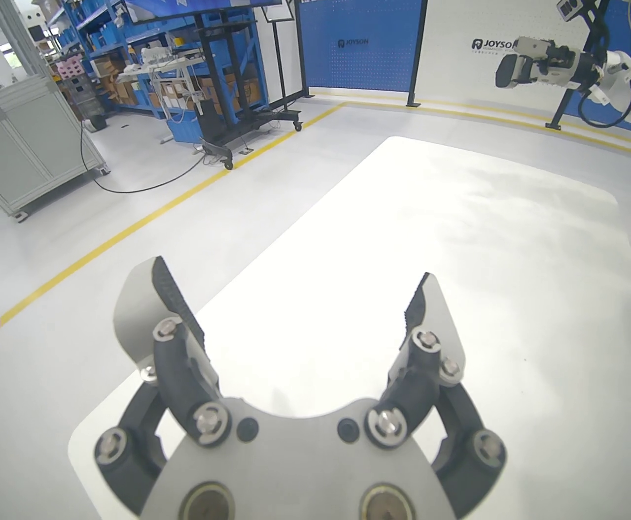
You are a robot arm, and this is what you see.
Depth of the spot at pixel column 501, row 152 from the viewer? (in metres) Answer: 1.812 metres, roughly.
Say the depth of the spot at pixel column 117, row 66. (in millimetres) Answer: Around 3549 millimetres.
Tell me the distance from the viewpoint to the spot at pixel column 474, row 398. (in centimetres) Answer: The spot at pixel column 474, row 398 sits about 25.9 centimetres away.
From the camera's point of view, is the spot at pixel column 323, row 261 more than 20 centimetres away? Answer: yep
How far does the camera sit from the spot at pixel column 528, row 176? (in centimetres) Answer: The spot at pixel column 528, row 176 sits about 55.1 centimetres away.
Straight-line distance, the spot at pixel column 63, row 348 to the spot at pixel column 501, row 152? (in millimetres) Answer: It comes to 3130 millimetres.
